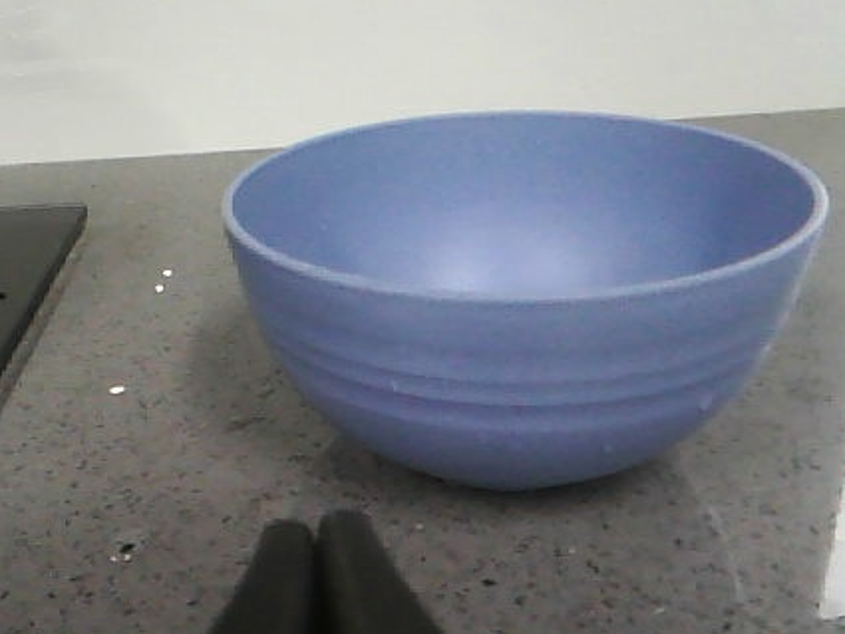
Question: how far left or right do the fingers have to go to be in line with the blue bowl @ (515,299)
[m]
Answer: Right: 0.038 meters.

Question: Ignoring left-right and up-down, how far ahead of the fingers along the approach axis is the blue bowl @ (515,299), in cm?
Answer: 8.0 centimeters.

